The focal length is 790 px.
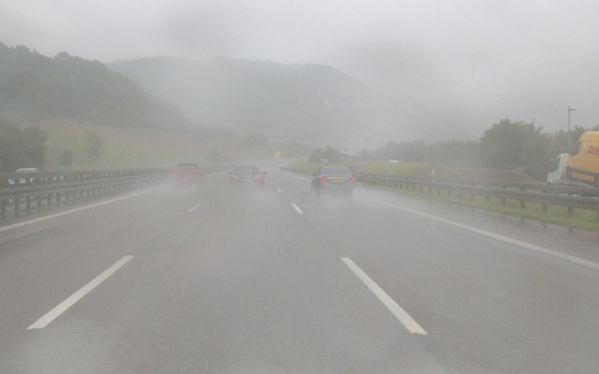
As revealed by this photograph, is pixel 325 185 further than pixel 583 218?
Yes

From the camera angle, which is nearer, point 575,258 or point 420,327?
point 420,327

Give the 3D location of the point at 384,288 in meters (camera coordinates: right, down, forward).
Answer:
(1.07, 1.21, 9.98)

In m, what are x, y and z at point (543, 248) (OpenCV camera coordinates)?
(4.55, 1.09, 14.91)

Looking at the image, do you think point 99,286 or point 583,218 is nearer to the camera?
point 99,286

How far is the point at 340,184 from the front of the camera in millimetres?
36754

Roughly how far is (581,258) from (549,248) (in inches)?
59.8

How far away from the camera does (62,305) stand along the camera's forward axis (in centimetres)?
845

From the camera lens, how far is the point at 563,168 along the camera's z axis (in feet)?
138

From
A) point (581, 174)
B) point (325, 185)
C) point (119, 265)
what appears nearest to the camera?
point (119, 265)

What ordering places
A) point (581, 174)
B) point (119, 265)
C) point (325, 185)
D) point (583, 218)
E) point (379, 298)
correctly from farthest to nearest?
1. point (581, 174)
2. point (325, 185)
3. point (583, 218)
4. point (119, 265)
5. point (379, 298)

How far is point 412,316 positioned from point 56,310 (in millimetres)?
3642

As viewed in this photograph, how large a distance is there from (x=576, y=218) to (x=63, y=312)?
56.1 ft

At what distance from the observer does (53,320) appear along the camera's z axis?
764 cm

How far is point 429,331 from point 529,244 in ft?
29.1

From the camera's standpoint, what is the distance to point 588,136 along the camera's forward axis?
38863mm

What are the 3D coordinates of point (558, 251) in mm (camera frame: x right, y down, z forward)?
(4683, 1110, 14510)

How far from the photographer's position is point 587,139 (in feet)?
127

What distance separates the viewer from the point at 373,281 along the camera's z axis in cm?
1052

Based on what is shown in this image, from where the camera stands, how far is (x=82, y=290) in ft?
30.8

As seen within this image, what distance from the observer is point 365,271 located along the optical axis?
11384 millimetres

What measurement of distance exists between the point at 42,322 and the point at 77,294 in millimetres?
1542

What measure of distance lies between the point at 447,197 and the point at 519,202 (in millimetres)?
7442
